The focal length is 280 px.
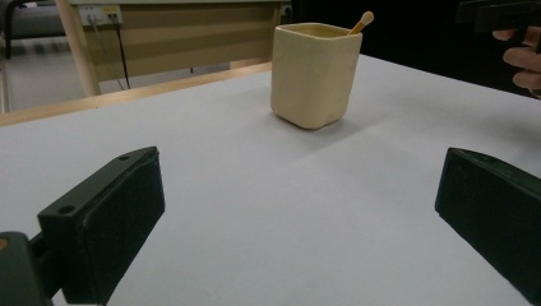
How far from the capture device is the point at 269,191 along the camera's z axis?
252mm

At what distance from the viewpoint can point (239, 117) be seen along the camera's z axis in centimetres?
37.0

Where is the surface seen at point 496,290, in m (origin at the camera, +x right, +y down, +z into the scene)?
(0.150, 0.091, 0.183)

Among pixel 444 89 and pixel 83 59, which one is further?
pixel 83 59

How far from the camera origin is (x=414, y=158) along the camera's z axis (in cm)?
30.8

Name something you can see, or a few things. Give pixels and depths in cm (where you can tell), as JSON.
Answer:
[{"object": "stick", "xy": [363, 22]}, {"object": "cup", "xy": [315, 72], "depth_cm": 30.2}]

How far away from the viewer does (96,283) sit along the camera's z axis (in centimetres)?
6.1

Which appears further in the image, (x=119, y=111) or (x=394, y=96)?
(x=394, y=96)

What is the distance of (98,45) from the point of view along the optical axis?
134.6 cm

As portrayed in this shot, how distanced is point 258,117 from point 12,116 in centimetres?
33.8

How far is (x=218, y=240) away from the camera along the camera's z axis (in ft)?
0.673

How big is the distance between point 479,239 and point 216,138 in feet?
0.913

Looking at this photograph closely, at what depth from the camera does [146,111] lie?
37.2 cm

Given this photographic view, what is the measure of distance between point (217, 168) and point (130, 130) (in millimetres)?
132

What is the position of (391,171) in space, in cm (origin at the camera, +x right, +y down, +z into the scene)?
(12.5, 1.9, 28.7)

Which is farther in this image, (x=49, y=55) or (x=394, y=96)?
(x=49, y=55)

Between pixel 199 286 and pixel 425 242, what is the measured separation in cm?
16.9

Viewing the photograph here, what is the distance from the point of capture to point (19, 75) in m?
2.387
